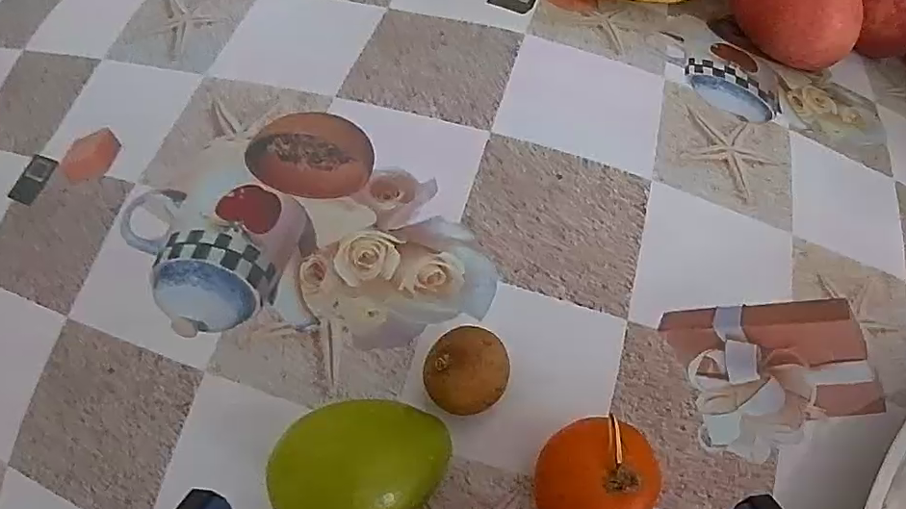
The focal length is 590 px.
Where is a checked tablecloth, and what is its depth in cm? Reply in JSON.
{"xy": [562, 213], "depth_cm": 21.6}
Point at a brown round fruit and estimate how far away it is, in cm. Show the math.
Location: (466, 369)
Endpoints: (422, 379), (510, 362)
Span in the image = sqrt((510 - 422)^2 + (379 - 362)^2) = 90 px
Actual span: about 2.6 cm
Depth = focal length * actual span / span in the image = 590 * 2.6 / 90 = 17.0 cm
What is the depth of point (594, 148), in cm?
22.7
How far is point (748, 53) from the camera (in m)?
0.265
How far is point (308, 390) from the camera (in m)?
0.185
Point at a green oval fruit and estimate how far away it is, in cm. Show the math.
Location: (357, 470)
Endpoints: (265, 472), (446, 472)
Span in the image = 446 - 265 = 181 px
Actual span: about 4.9 cm
Depth = focal length * actual span / span in the image = 590 * 4.9 / 181 = 16.0 cm
